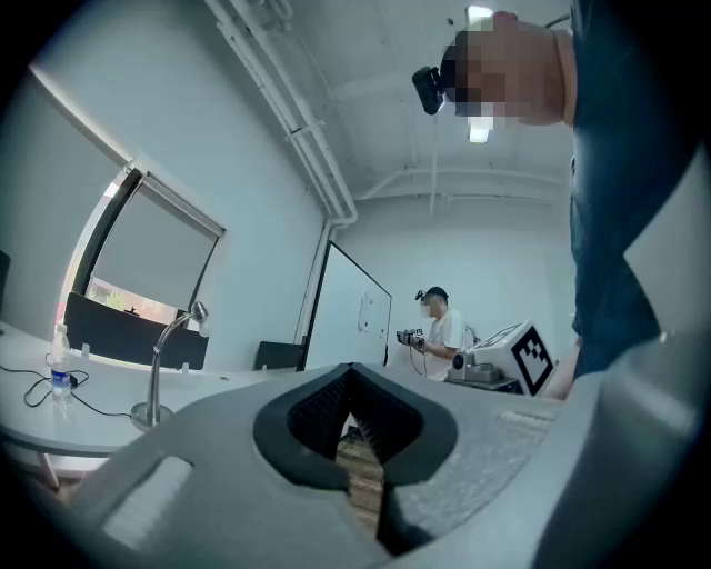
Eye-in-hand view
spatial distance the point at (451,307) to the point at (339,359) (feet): 4.7
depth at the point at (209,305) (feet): 2.9
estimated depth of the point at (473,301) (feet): 5.6
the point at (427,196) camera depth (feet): 7.8
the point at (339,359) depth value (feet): 3.3
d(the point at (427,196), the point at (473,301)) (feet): 5.8
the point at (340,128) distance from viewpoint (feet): 5.6
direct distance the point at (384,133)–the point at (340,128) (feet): 1.9
